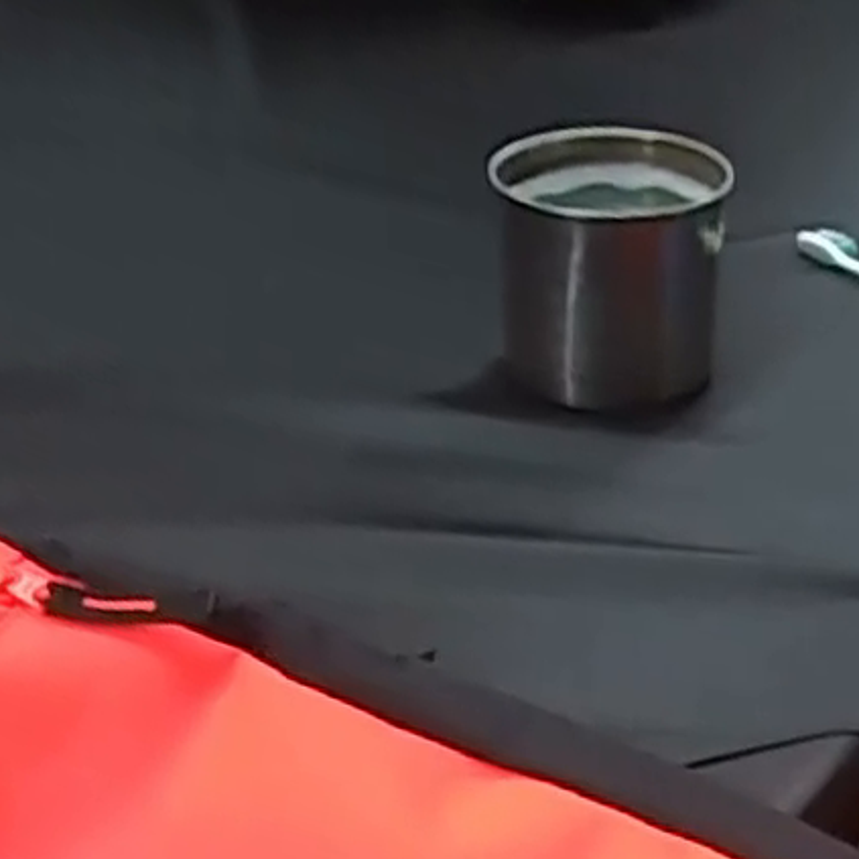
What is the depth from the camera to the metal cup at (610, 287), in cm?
60.9
